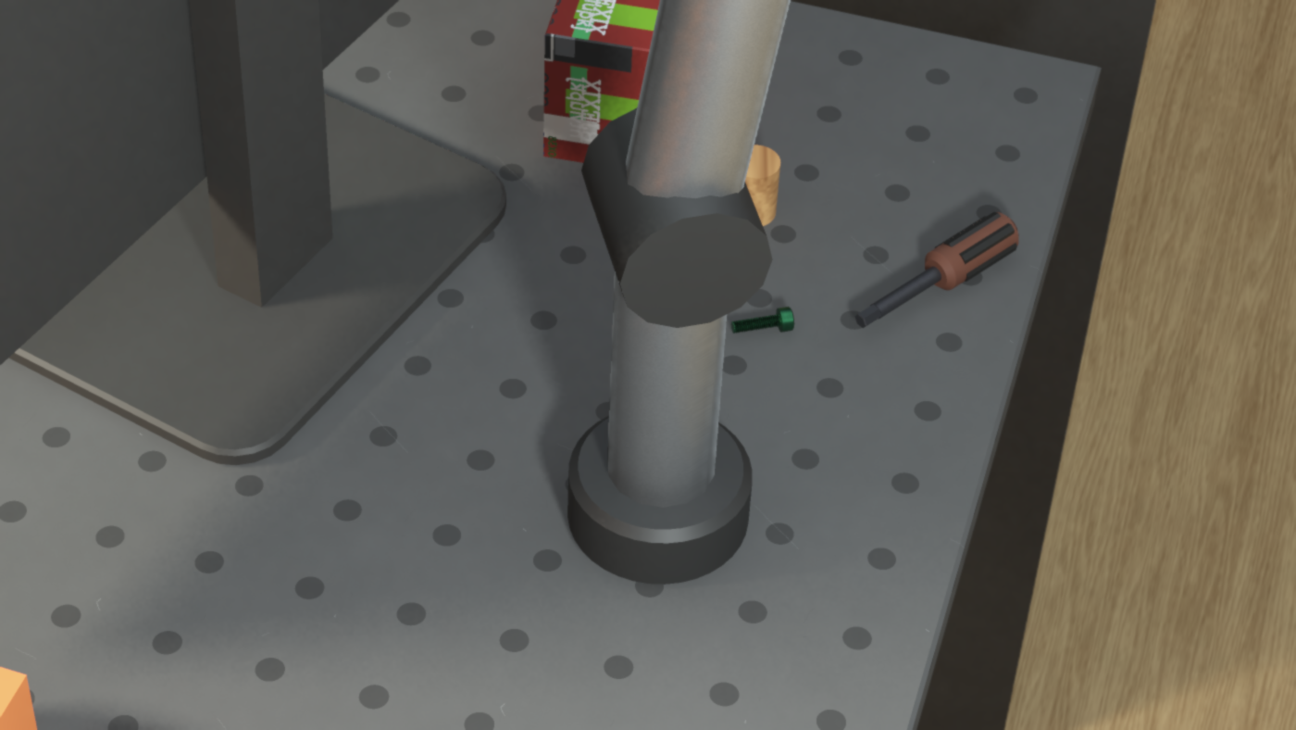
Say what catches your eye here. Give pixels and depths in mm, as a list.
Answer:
- screwdriver [953,262]: 1346 mm

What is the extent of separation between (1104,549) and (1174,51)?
67.7 cm

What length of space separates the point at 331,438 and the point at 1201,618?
51.49 inches

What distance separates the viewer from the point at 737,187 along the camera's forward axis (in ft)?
3.60

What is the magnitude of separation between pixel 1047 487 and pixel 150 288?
0.92 meters

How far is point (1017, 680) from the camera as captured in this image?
2377mm

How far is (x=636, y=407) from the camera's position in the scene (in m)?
1.18

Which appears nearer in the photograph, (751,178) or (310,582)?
(310,582)

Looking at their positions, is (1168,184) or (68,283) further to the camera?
(1168,184)

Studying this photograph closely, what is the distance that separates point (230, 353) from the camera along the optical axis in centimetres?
130.3

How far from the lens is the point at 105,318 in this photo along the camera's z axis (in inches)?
51.78

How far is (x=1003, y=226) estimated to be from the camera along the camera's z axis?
136.3 cm

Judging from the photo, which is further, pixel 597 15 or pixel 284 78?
pixel 597 15

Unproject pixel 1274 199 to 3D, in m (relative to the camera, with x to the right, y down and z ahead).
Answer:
(0.603, -0.159, 2.790)

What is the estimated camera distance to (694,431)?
118.7 centimetres

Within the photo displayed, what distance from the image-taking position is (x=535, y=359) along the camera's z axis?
1321 millimetres

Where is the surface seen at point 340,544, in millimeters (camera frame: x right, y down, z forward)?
(-132, 77, 1241)

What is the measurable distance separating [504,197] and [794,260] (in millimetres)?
141
